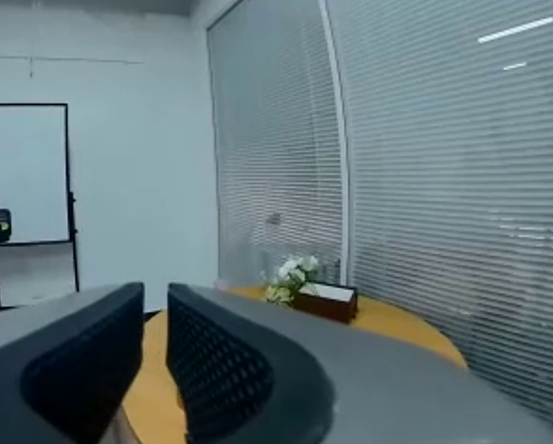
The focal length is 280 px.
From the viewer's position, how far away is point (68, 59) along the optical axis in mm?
1461

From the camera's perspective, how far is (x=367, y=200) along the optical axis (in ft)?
4.346

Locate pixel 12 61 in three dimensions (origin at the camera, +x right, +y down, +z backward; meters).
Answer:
(-1.828, -1.106, -1.187)

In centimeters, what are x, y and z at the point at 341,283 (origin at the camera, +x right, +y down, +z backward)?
(31.3, 29.2, -147.1)

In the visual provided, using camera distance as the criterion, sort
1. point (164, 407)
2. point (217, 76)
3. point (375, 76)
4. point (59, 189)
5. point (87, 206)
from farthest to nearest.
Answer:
point (217, 76) > point (87, 206) > point (59, 189) > point (375, 76) > point (164, 407)

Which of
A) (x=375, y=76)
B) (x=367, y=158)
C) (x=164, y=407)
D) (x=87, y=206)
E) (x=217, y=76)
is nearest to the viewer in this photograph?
(x=164, y=407)

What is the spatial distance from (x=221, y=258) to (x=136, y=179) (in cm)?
95.3

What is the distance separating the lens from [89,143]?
169.0cm

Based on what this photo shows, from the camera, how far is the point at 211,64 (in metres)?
2.011

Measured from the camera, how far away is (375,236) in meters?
1.327

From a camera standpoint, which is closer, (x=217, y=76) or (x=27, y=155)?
(x=27, y=155)

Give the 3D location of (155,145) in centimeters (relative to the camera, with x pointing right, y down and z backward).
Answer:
(-92.3, -58.0, -201.4)

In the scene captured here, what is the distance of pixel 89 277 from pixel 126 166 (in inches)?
36.50

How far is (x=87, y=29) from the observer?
1.499 m

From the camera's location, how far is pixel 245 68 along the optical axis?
5.678ft

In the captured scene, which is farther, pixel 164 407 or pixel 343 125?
pixel 343 125

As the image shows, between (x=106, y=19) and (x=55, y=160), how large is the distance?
1.289 meters

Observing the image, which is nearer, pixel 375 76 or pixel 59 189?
pixel 375 76

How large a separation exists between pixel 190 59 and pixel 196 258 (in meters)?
1.743

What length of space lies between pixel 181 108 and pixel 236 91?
1.832 feet

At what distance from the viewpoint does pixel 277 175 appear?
1.723 meters

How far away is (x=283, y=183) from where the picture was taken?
1.695 metres

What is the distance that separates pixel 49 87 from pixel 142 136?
827mm
